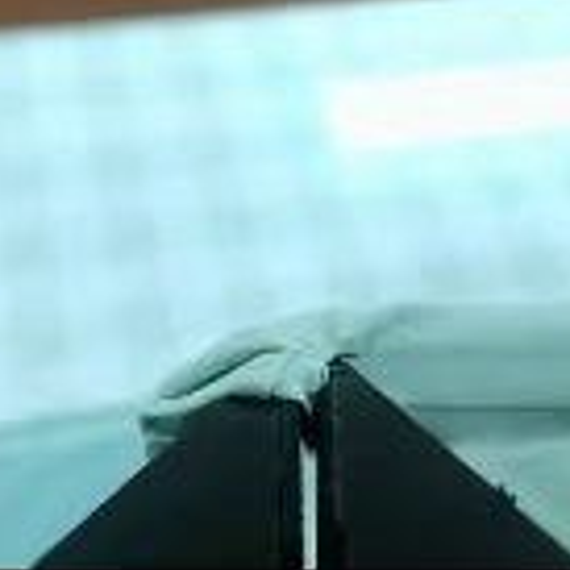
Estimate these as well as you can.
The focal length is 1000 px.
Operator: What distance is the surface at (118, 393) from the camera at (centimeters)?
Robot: The depth is 69.4 cm.
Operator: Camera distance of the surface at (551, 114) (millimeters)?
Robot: 869 mm from the camera.
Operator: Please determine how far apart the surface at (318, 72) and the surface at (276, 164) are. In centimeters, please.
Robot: ~11.1 cm
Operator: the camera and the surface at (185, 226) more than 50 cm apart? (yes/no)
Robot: Yes
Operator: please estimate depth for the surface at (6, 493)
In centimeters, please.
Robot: 65.1 cm.
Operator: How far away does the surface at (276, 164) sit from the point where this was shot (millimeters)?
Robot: 813 mm, roughly.
